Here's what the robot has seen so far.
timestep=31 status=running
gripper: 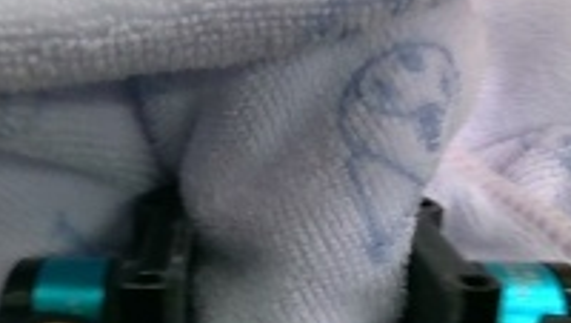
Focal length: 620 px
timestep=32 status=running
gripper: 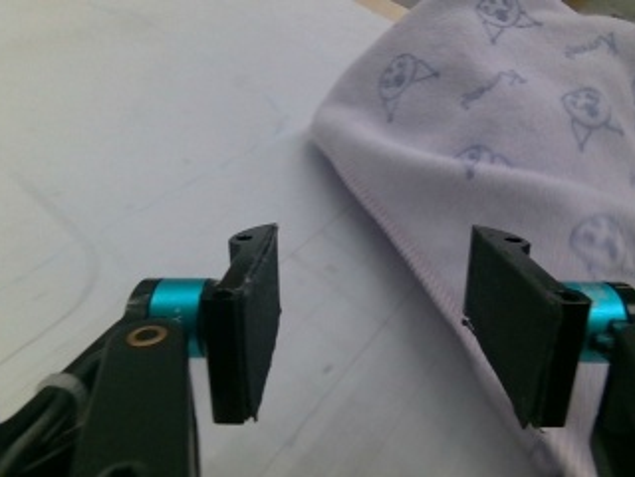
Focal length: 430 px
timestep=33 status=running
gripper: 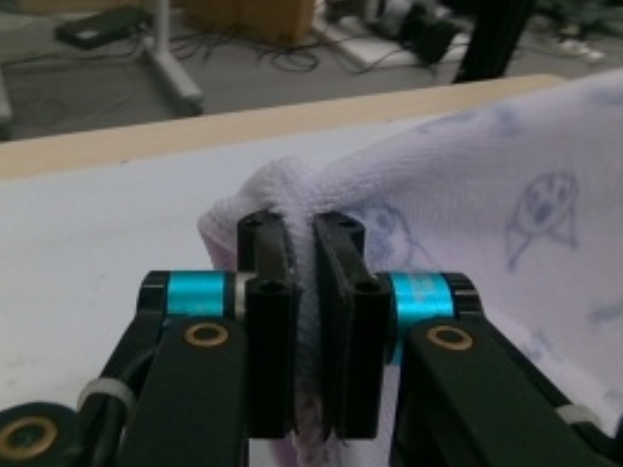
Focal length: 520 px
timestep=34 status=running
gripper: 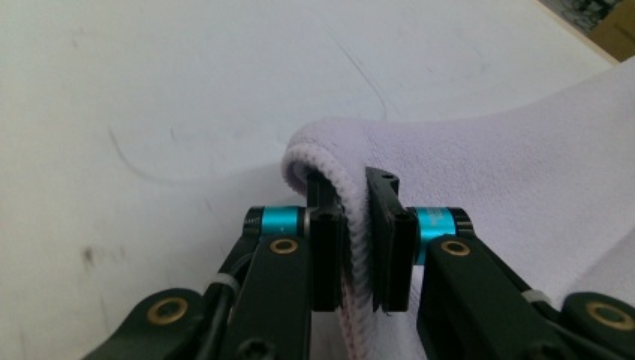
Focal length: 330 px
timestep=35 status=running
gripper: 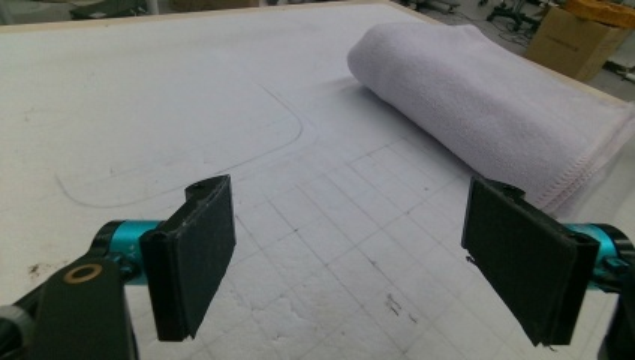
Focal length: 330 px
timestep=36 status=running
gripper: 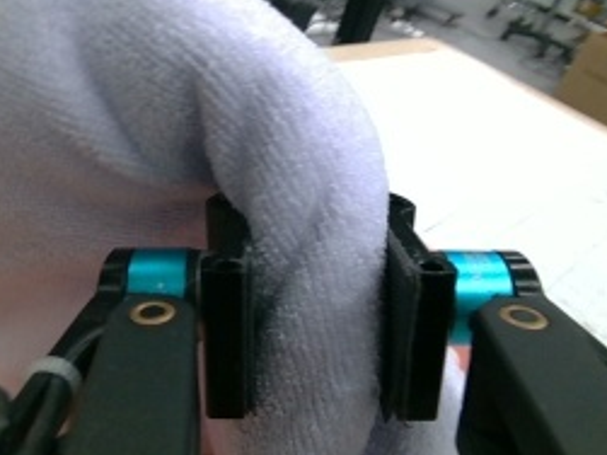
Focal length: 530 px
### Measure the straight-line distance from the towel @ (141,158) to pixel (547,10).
470.5 cm

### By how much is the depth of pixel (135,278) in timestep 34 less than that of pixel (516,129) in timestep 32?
6.7 cm

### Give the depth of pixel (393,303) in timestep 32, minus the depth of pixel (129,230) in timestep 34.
6.2 cm

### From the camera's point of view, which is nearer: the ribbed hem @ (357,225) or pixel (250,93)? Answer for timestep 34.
the ribbed hem @ (357,225)

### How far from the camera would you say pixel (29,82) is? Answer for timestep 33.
160.7 cm

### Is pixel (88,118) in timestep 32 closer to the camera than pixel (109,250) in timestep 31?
nope

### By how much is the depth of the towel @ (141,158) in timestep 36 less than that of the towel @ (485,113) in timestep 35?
11.1 cm

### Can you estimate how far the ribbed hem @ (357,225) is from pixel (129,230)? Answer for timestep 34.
8.0 cm

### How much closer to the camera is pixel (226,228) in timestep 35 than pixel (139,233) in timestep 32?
8.1 cm

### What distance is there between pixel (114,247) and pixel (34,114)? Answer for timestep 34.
6.8 cm

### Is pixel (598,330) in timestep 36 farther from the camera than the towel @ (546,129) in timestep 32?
yep

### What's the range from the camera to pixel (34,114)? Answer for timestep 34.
12.7 cm

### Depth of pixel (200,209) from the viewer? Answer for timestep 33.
27.8 cm

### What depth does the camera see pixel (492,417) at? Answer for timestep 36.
7.3 cm

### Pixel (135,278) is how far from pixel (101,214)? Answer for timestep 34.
2.8 cm

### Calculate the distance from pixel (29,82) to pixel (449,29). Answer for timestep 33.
162.1 cm

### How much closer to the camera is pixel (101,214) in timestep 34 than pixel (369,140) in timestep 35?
11.3 cm

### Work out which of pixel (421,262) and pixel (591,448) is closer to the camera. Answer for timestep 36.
pixel (591,448)

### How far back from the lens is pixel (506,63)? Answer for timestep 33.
130.0 cm

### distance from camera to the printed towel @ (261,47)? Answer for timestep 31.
7.6 cm

